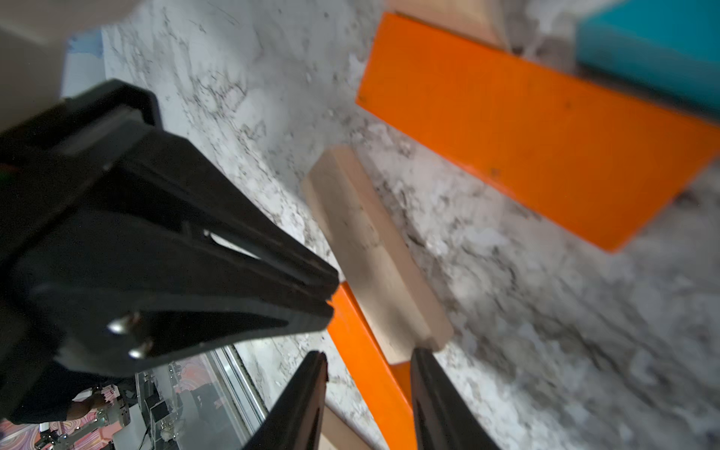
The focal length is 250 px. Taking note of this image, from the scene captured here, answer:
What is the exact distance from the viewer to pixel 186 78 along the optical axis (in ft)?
0.704

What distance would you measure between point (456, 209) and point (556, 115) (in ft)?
0.131

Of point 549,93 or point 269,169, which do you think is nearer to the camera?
point 549,93

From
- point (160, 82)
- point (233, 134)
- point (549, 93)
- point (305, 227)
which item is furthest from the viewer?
point (160, 82)

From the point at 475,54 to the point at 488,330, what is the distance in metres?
0.085

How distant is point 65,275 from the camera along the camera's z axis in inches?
1.98

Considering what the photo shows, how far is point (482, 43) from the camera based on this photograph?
6.7 cm

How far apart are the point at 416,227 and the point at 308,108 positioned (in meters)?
0.081

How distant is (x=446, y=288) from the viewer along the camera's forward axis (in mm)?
101

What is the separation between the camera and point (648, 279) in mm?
66

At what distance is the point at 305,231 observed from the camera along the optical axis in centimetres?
15.1

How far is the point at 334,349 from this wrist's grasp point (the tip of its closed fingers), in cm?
6.5

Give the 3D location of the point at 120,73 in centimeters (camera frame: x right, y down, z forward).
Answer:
(-32.7, -18.9, 34.0)

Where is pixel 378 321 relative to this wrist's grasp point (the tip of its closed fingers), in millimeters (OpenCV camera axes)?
(6, -14, 5)

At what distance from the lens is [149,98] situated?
9.9 centimetres

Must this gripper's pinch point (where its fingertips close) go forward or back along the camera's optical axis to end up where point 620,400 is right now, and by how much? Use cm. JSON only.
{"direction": "back", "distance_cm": 2.2}

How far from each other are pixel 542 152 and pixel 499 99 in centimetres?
1.7

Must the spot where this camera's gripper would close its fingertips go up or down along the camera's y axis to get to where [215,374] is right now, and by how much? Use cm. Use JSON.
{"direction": "down", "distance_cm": 11.4}

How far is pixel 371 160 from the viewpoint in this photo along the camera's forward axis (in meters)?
0.112

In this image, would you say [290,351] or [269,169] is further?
[290,351]

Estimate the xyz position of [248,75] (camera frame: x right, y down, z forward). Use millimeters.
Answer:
(-71, -87, 158)

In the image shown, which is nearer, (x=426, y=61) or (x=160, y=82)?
(x=426, y=61)

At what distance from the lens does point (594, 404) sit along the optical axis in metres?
0.078

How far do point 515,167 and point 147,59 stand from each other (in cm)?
36.4

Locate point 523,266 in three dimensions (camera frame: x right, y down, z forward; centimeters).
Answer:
(5.3, 1.3, 8.3)

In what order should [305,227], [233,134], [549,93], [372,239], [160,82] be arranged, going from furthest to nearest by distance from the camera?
1. [160,82]
2. [233,134]
3. [305,227]
4. [372,239]
5. [549,93]

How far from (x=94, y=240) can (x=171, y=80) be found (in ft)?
0.822
